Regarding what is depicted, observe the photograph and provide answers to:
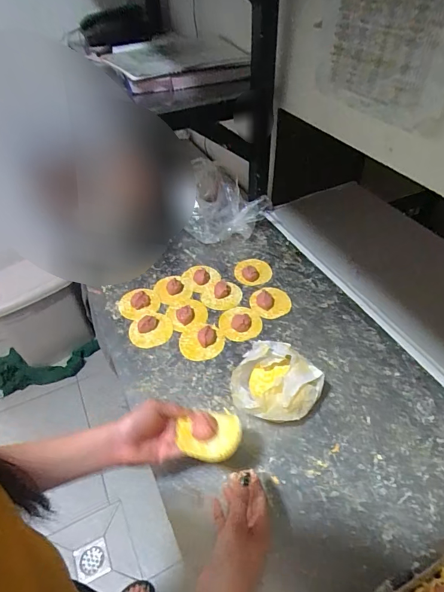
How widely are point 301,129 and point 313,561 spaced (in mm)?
738

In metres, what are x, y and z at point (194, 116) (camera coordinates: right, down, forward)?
(-0.060, -0.395, 0.814)

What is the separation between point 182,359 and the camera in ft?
2.210

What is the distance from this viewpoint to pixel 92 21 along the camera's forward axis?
1.021 m

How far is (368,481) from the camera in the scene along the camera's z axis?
51.9 cm

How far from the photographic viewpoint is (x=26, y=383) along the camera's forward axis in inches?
60.89

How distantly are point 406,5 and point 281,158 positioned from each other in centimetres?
37.9

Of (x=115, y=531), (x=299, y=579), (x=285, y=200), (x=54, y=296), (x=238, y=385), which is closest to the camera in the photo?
(x=299, y=579)

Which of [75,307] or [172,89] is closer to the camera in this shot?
[172,89]

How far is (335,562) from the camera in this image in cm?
45.7

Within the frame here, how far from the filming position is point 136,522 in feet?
3.908

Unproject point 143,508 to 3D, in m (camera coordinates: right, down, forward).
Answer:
(-0.258, 0.698, 1.215)

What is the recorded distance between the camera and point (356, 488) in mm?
513

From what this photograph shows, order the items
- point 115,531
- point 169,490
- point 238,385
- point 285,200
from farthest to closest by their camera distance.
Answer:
point 115,531
point 285,200
point 238,385
point 169,490

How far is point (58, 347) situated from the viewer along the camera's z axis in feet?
5.113

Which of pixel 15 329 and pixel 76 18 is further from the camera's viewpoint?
pixel 15 329

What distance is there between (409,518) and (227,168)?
800mm

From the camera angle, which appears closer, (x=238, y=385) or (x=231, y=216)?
(x=238, y=385)

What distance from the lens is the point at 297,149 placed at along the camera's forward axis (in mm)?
817

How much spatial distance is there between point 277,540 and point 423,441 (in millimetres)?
263

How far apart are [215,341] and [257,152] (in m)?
0.453

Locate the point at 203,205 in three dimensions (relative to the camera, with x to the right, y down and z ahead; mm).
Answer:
(-44, -211, 862)

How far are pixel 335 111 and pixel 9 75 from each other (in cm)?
99.4
